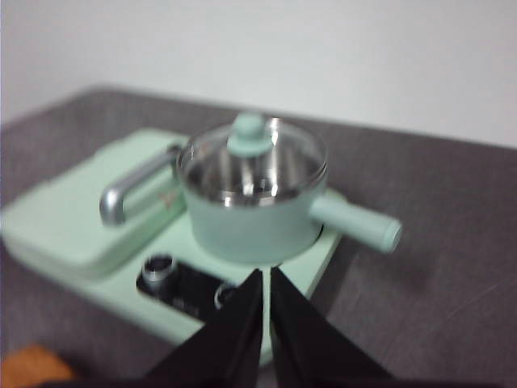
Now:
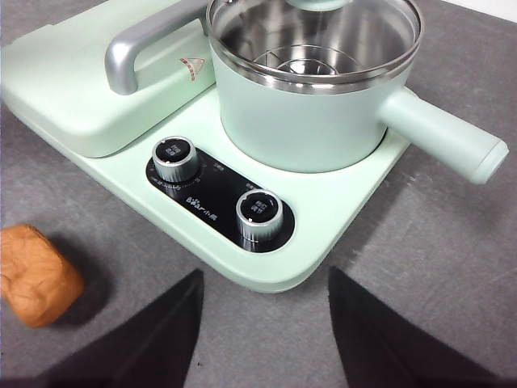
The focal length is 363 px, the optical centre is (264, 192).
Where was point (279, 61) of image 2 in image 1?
[233, 185]
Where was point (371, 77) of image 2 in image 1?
[298, 189]
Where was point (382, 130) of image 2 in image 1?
[318, 225]
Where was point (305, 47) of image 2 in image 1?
[251, 173]
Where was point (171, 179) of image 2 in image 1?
[158, 286]
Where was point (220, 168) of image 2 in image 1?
[197, 271]
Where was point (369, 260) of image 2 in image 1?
hidden
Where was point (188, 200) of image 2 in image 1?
[173, 301]
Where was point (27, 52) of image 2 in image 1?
[31, 205]
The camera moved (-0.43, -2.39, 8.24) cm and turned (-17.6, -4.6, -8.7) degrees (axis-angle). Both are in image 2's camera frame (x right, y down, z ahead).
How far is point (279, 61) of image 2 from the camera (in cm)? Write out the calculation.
In image 1: (233, 185)
Lens distortion: small
Corrected for the turn = (233, 185) rotated by (17.6, 4.6, 8.7) degrees = (272, 67)
Disparity in x = 272 - 279 = -7 px, too small to triangulate
Depth ≈ 32.9 cm
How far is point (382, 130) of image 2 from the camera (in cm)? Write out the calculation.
In image 1: (318, 225)
Lens distortion: small
Corrected for the turn = (318, 225) rotated by (17.6, 4.6, 8.7) degrees = (352, 123)
Disparity in x = 352 - 382 = -30 px
Pixels from centre = 352 - 264 = 88 px
Depth = (focal length × move right - pixels from centre × move ahead) / disparity = (363 × (-0.43) - 88 × 8.24) / (-30) = (-156.09 - 725.12) / (-30) = -881.21 / (-30) = 29.4 cm
